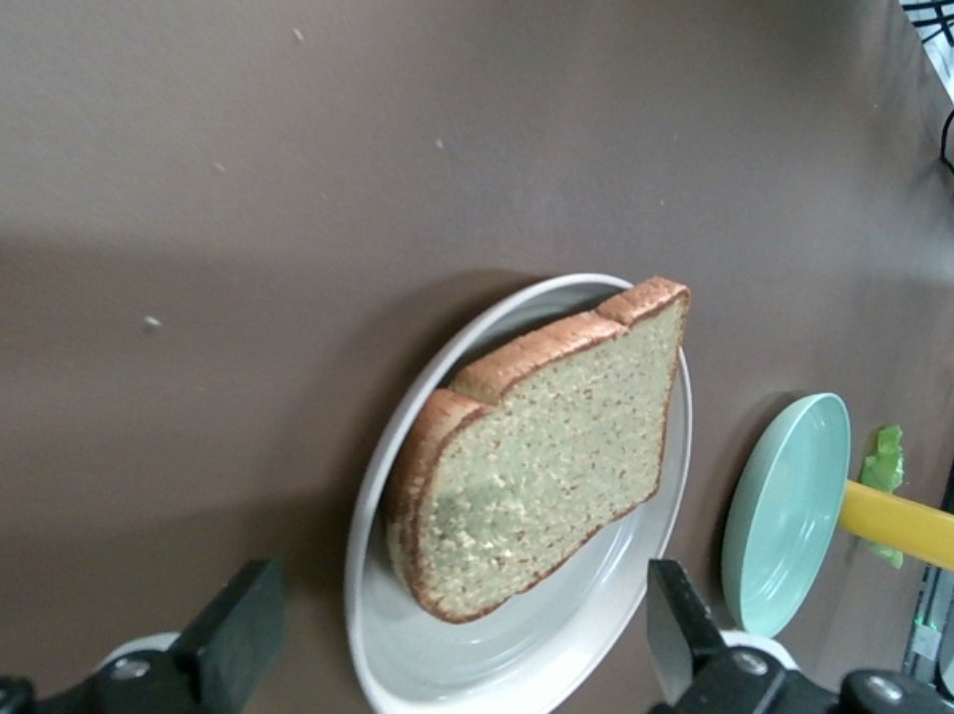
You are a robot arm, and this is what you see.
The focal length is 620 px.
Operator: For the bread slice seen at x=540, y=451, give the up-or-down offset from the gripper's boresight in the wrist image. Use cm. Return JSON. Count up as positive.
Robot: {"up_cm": 1.5}
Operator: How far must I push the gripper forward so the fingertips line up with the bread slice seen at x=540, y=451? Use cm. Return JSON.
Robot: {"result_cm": 6.5}
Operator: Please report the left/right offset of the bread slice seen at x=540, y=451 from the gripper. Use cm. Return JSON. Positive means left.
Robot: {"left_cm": -2.3}
